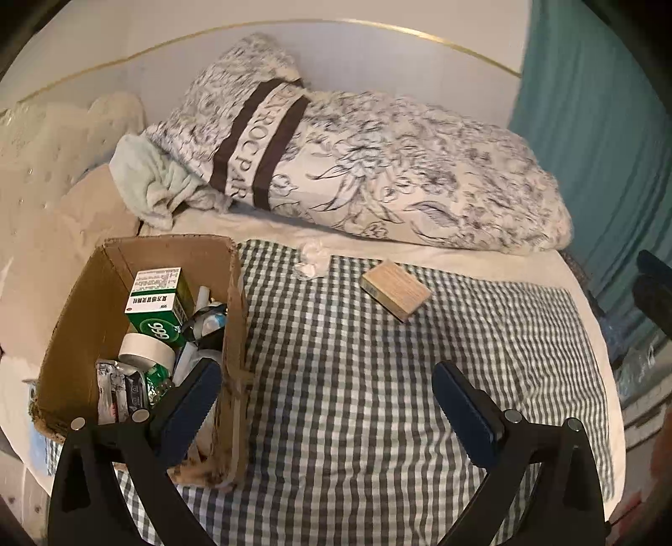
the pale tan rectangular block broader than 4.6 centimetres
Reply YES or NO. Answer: YES.
